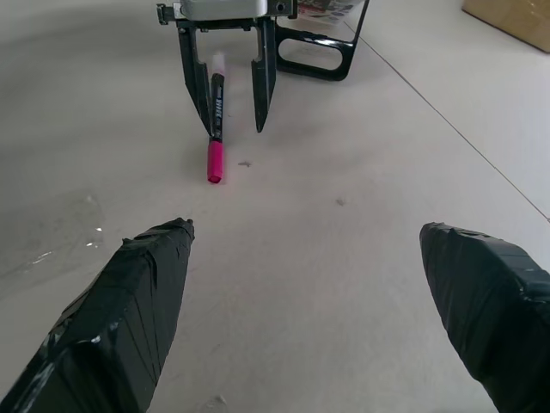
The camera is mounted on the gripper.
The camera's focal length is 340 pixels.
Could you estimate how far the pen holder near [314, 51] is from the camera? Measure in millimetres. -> I'd say 329 mm.
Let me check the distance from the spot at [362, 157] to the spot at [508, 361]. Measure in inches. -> Just about 8.6 in.
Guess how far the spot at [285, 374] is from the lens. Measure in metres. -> The depth is 0.177 m.
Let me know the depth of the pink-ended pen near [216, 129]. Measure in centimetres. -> The camera is 25.2 cm from the pink-ended pen near [216, 129].
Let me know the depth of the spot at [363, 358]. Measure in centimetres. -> Close to 18.7 cm.
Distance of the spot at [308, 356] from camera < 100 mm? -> no
